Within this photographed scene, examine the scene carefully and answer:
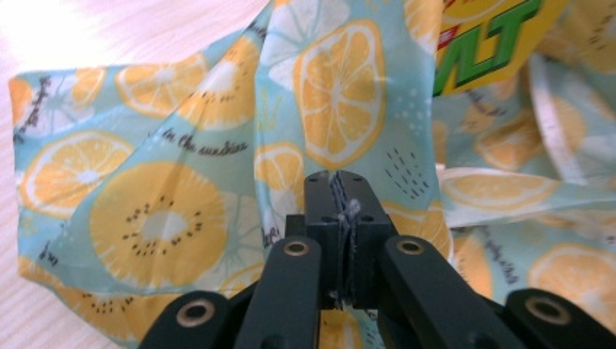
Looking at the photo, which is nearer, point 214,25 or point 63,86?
point 63,86

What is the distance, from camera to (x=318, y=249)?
7.0cm

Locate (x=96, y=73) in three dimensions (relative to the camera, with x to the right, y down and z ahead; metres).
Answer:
(-0.129, -0.062, 0.191)

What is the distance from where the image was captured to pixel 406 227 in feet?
0.39

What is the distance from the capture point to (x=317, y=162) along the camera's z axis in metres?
0.12

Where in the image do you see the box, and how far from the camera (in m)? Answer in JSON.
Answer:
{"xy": [494, 37], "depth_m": 0.134}

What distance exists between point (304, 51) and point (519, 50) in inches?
3.76

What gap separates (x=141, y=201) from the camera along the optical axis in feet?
0.43

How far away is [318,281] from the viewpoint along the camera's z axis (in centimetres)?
6.1

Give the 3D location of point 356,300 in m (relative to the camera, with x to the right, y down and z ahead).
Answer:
(0.012, 0.032, 0.081)

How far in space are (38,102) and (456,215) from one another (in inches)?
9.56

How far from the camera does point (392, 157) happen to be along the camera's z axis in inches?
4.55

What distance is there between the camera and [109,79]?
0.19 meters

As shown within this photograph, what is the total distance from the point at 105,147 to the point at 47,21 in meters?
0.18

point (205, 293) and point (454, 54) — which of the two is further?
point (454, 54)

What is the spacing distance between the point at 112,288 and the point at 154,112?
0.10 m

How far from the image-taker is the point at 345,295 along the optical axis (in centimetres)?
8.4

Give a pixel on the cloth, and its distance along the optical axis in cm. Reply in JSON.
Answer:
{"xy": [173, 182], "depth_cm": 13.6}

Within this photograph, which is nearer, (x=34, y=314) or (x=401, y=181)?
(x=401, y=181)
